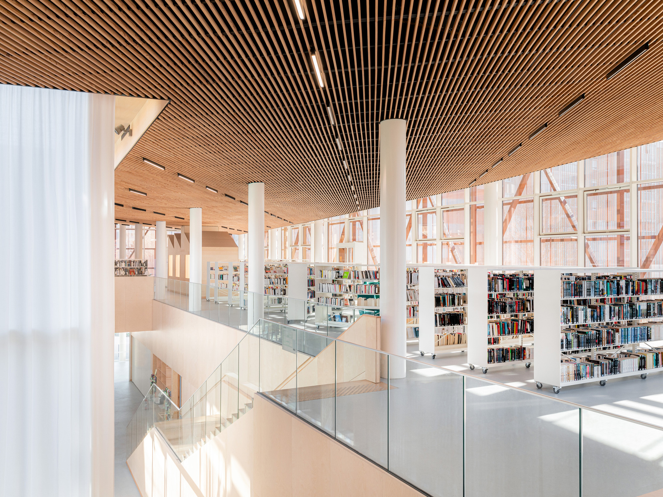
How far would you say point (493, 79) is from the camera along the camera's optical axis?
512 cm

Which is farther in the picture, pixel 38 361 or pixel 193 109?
pixel 193 109

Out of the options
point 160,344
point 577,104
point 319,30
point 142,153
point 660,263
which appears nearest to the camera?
point 319,30

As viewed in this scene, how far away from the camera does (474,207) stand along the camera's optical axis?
1581 cm

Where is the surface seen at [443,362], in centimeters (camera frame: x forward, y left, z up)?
(804, -208, -210)

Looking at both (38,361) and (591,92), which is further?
(591,92)

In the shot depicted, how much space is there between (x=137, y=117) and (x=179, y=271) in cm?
1708

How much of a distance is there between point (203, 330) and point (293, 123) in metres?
6.30

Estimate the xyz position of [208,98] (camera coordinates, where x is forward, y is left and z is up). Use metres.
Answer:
(5.47, 1.52, 1.86)

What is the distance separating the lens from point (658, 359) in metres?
7.07

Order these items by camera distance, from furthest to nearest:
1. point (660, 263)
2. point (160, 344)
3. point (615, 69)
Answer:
point (160, 344)
point (660, 263)
point (615, 69)

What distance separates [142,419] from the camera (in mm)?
10377

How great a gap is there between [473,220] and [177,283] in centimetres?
1028

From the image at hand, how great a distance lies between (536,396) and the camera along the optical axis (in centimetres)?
263

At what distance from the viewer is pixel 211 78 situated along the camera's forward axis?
193 inches

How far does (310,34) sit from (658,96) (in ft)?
15.5

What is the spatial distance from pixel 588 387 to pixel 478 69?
4.85m

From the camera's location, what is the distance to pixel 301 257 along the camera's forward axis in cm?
2798

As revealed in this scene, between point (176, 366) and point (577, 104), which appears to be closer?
point (577, 104)

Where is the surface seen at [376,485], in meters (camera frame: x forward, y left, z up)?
(3.43, -0.35, -1.86)

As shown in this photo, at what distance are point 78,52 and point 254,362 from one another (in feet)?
12.7

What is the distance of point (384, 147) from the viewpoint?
669cm

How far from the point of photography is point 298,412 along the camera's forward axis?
462 centimetres
